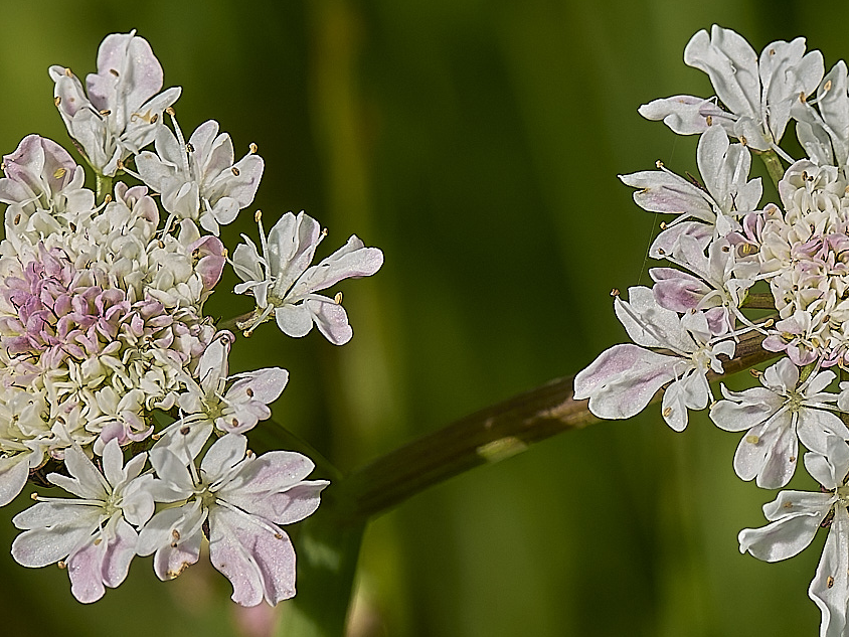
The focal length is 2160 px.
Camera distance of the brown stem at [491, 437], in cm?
About 9 cm
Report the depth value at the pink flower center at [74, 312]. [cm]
About 9 cm
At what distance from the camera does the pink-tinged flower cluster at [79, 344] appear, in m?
About 0.09 m
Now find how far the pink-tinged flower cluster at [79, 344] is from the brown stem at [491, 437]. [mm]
About 18 mm
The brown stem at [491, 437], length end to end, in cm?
About 2 cm
